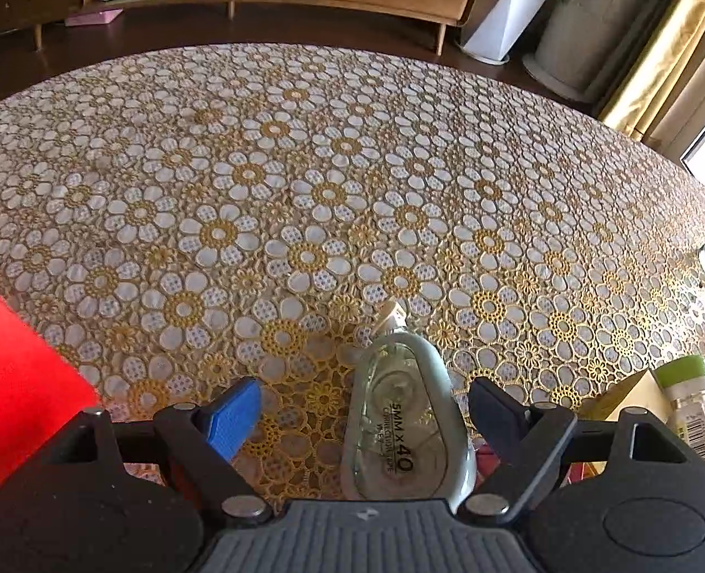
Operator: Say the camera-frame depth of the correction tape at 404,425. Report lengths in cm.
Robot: About 14.5 cm
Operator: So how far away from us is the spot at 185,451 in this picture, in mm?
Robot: About 77 mm
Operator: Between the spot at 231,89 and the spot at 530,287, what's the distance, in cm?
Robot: About 24.9 cm
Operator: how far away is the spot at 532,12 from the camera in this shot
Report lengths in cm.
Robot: About 121.8 cm
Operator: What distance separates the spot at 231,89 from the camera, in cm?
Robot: About 27.7 cm
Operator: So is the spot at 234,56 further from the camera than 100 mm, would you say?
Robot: Yes
